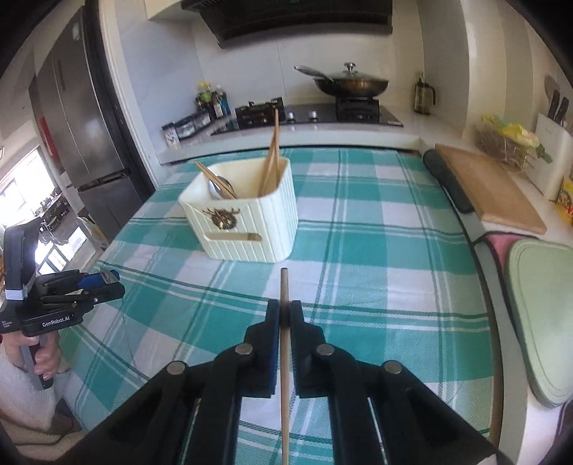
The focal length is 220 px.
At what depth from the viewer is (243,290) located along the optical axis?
328 mm

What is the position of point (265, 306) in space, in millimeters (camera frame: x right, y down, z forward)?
(-24, 83, 304)

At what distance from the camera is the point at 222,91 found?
1006 millimetres

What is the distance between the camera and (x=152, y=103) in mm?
693

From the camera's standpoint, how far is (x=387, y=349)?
228 mm

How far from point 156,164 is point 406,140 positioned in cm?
98.8

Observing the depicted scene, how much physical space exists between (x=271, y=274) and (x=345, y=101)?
0.787 metres

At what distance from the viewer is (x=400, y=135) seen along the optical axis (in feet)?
1.817

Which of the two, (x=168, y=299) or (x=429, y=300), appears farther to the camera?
(x=168, y=299)

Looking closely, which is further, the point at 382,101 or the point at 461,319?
the point at 382,101

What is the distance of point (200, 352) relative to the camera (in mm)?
263

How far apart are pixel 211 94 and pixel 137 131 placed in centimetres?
52.1

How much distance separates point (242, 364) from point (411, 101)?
53.39 inches

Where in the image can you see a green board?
(540, 322)

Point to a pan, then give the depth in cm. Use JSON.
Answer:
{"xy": [351, 85], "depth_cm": 61.6}

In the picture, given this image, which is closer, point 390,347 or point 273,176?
point 390,347

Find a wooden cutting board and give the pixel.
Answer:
(491, 189)

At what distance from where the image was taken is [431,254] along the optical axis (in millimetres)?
309

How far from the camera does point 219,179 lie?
1.211 ft

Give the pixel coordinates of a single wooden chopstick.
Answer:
[284, 364]

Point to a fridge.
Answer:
(82, 125)

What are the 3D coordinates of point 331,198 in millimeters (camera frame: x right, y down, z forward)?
(103, -105, 455)
